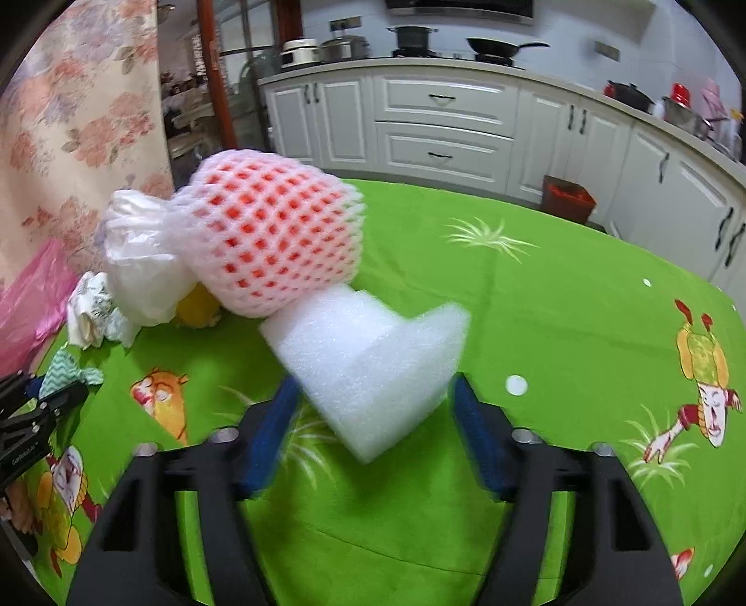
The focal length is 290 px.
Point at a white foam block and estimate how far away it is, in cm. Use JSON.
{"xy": [374, 371], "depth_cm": 9.6}
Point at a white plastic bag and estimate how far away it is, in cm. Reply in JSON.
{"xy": [148, 280], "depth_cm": 11.8}
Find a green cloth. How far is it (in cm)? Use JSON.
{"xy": [573, 310], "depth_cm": 15.9}
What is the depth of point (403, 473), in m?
0.11
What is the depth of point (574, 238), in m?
0.21
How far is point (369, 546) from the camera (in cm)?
8.6
